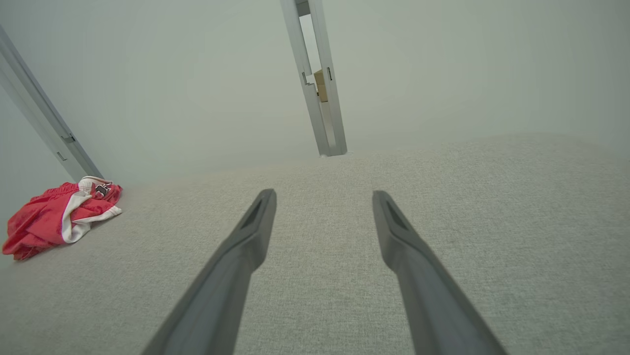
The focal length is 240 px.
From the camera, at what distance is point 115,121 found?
2.866 ft

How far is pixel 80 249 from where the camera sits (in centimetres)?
39.2

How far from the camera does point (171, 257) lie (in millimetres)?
315

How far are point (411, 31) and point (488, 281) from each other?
0.61m

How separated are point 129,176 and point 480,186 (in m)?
1.21

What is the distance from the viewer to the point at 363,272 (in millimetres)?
233

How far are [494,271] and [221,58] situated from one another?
787mm

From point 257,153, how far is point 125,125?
1.674 ft

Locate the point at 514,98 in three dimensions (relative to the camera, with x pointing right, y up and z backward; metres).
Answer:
(0.538, 0.209, -0.641)

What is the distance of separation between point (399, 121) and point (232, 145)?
1.833 ft

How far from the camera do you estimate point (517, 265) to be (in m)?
0.20

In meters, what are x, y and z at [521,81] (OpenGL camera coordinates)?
(0.541, 0.249, -0.616)

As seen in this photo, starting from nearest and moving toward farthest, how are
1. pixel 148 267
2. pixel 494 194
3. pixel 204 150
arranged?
pixel 494 194, pixel 148 267, pixel 204 150

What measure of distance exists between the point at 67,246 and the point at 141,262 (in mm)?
230

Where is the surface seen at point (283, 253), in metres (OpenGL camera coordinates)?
(-0.035, -0.088, -0.276)

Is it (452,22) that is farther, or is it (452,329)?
(452,22)

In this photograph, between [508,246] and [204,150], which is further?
[204,150]

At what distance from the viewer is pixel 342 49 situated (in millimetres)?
644

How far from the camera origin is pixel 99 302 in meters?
0.28

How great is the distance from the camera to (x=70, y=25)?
717 mm

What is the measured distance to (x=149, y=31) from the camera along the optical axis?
0.70m

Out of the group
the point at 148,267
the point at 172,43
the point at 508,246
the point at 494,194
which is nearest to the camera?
the point at 508,246

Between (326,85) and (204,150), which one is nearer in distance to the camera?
(326,85)
